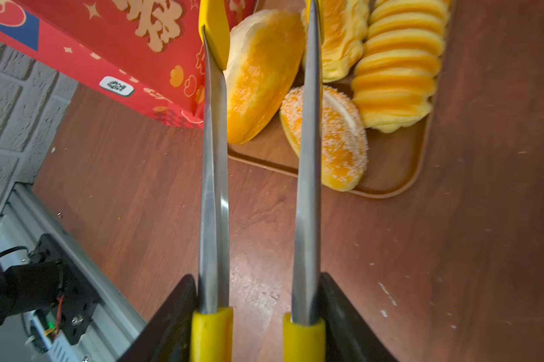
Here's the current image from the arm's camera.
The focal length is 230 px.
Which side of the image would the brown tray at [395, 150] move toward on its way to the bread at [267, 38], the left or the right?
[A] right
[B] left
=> B
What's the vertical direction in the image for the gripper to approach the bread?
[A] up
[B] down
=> A
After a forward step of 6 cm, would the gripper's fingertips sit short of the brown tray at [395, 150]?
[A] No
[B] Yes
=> B
